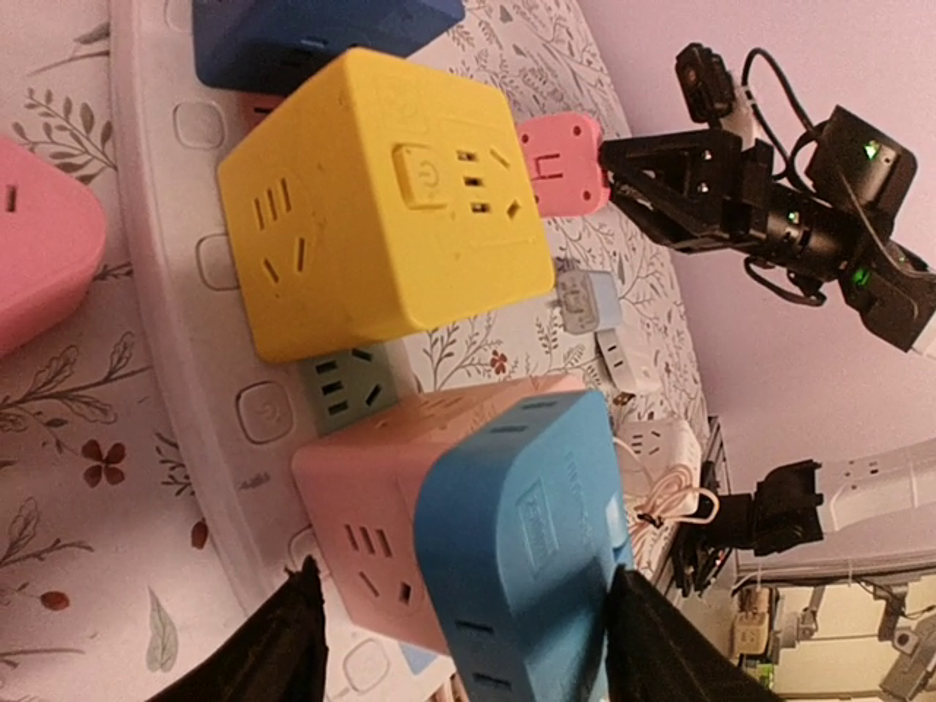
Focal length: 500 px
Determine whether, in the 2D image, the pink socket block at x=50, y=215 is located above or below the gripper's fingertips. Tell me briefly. In the 2D image, the pink socket block at x=50, y=215 is above the gripper's fingertips.
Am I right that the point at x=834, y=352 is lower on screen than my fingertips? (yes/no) No.
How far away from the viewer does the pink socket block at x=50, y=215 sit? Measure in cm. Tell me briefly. About 8.3 centimeters.
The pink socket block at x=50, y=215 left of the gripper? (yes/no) yes
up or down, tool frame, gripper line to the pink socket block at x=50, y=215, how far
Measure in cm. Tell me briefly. Approximately 7.7 centimeters up.
